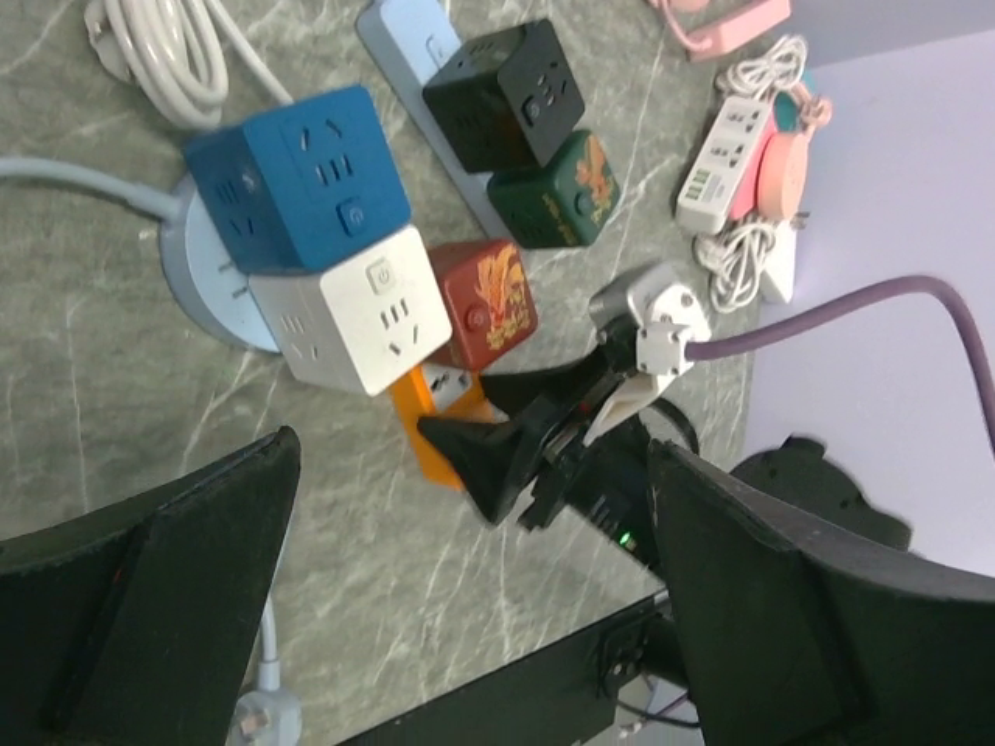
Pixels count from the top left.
Answer: to be horizontally centred in the photo, the plug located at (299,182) moves right.
In the photo, the plug appears, relative to the dark green cube located at (554,205), more to the left.
toward the plug, the camera-relative depth direction for the dark green cube located at (554,205): closer
